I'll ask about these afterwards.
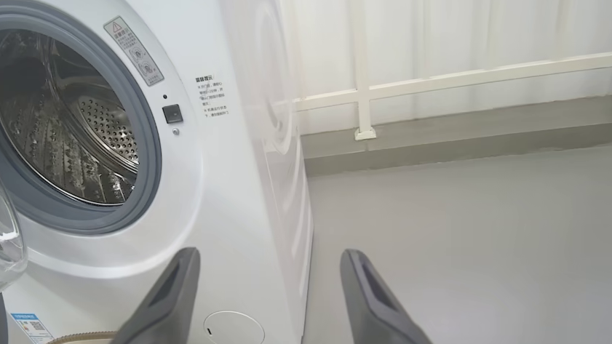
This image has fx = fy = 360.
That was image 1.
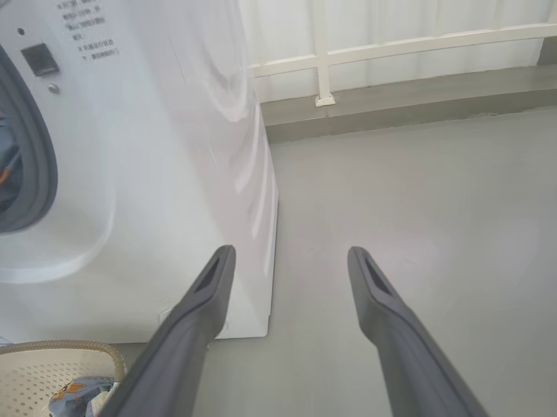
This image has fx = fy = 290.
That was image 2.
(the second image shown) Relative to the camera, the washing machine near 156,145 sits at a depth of 231 millimetres.
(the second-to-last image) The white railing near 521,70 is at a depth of 1136 millimetres.
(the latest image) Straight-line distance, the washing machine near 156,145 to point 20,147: 145 millimetres.
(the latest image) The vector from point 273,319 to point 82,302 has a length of 289 millimetres.
